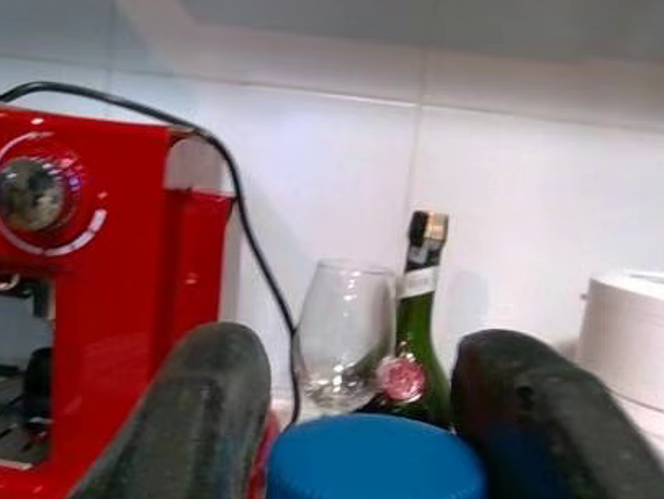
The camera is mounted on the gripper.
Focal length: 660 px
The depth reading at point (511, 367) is 8 cm.
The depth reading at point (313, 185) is 62 cm.
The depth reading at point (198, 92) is 61 cm.
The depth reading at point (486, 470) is 8 cm.
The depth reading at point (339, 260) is 62 cm.
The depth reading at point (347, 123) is 62 cm.
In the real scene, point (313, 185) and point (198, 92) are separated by 14 cm, point to point.
